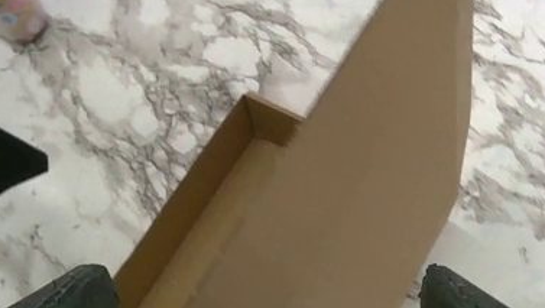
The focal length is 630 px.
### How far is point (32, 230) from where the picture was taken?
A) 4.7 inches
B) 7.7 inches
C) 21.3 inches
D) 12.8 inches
C

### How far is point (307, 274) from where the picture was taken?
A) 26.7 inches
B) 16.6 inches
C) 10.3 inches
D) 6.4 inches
C

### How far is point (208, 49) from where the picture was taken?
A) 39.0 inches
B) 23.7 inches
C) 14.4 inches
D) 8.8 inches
B

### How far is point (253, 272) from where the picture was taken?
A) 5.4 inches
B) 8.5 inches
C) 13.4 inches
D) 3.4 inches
B

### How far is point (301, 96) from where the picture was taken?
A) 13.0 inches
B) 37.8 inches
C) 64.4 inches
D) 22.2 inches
D

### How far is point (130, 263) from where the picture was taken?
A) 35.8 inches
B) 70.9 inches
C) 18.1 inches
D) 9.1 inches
C

